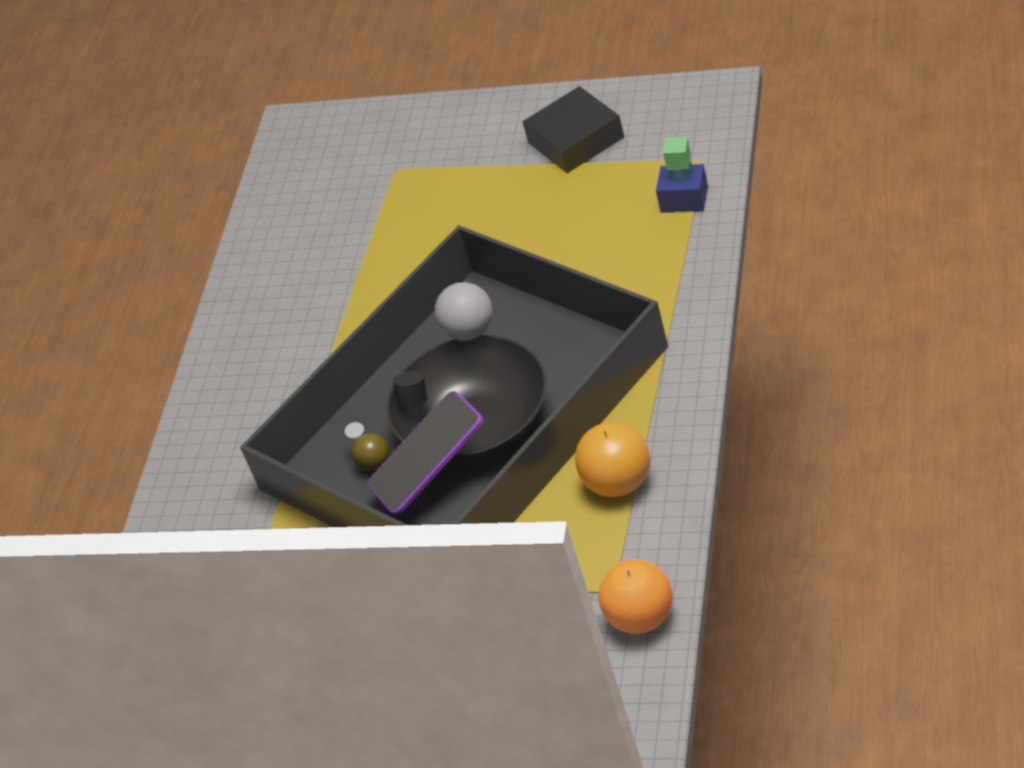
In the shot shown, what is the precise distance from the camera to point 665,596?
222.5 cm

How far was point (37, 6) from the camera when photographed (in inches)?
182.59

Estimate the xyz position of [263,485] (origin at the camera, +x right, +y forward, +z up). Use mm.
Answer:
(-284, 2498, -116)

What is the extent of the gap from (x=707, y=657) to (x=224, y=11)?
78.21 inches

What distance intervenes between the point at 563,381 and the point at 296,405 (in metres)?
0.308

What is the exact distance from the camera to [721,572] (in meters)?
3.200

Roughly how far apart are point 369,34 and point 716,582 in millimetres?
1593

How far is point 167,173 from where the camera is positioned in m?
4.143

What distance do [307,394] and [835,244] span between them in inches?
53.69

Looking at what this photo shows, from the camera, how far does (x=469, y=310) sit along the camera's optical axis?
8.166ft

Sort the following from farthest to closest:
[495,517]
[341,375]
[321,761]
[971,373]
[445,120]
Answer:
[971,373]
[445,120]
[341,375]
[495,517]
[321,761]

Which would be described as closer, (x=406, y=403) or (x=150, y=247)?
(x=406, y=403)

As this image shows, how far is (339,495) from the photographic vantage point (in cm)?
237.9

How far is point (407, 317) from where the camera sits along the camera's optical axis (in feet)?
8.584

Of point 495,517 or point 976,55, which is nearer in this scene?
point 495,517

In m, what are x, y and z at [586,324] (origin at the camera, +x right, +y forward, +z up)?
(0.088, 2.580, 0.070)

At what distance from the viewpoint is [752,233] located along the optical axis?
12.068 ft
